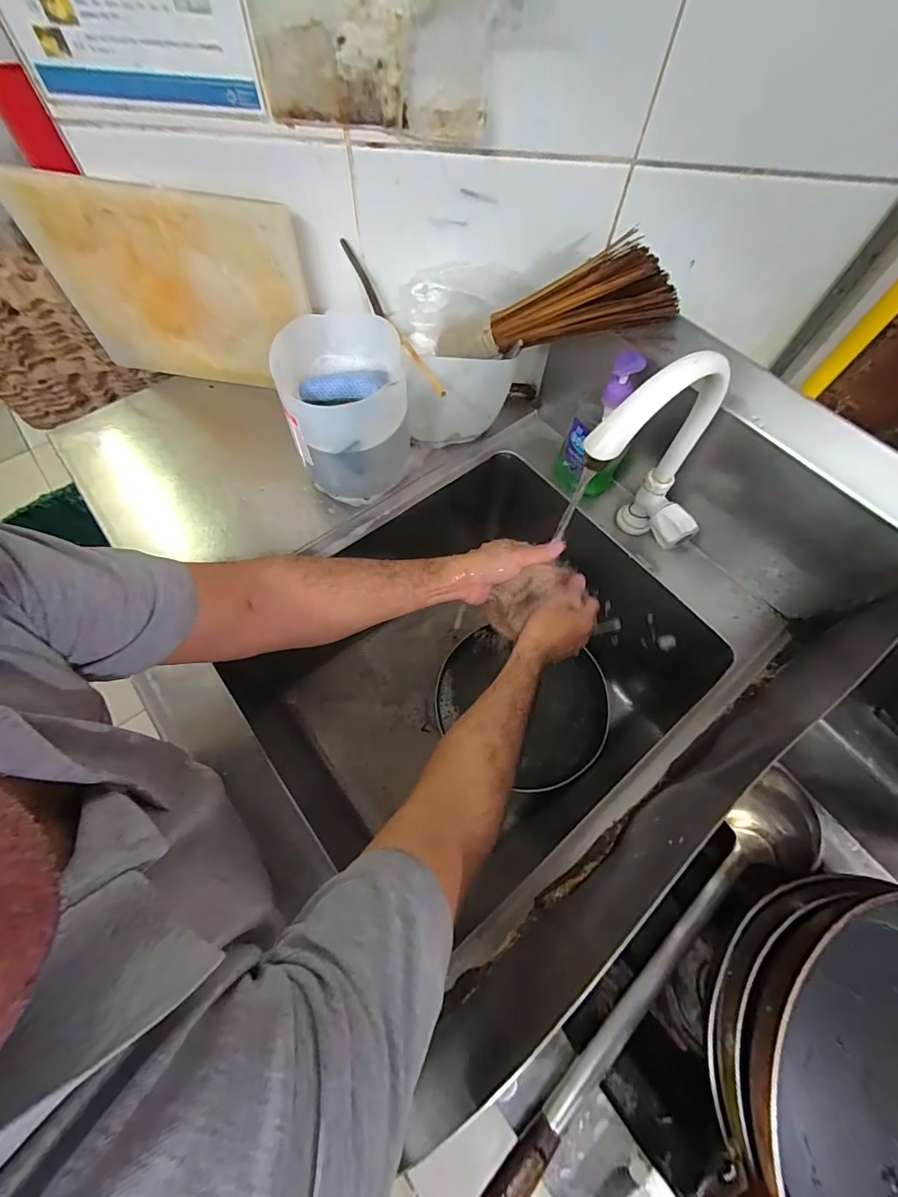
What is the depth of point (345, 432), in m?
0.50
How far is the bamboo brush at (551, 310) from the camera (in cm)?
53.4
